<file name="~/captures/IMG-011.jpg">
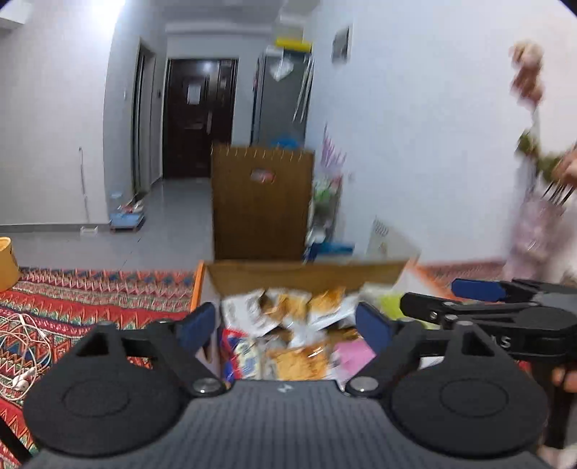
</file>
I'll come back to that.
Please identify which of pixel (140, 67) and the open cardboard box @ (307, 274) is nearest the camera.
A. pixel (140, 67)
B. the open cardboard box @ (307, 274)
B
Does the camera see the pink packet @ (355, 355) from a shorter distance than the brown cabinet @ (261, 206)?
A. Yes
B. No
A
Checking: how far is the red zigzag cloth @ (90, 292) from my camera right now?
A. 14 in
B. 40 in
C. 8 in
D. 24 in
A
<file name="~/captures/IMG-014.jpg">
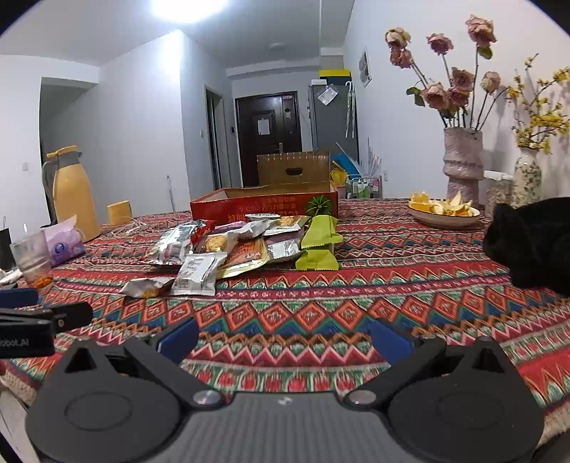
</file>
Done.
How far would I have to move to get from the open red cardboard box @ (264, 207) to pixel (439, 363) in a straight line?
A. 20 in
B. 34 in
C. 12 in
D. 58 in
A
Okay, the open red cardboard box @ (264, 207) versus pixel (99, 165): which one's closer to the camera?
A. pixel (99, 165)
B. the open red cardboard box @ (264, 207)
B
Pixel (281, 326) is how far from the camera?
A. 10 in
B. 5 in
A
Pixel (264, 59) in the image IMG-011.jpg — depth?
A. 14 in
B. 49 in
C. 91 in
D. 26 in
C
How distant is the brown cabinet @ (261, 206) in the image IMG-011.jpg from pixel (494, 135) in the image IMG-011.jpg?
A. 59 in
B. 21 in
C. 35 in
C
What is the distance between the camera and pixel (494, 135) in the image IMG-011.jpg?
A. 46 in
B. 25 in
B
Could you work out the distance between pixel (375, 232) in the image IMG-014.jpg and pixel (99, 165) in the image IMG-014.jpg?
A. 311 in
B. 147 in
B
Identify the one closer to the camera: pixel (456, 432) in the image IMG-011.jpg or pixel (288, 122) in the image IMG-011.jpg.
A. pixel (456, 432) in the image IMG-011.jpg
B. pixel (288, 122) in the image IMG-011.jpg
A
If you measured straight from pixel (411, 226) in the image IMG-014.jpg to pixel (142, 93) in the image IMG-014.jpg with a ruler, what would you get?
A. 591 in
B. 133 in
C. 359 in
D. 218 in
B
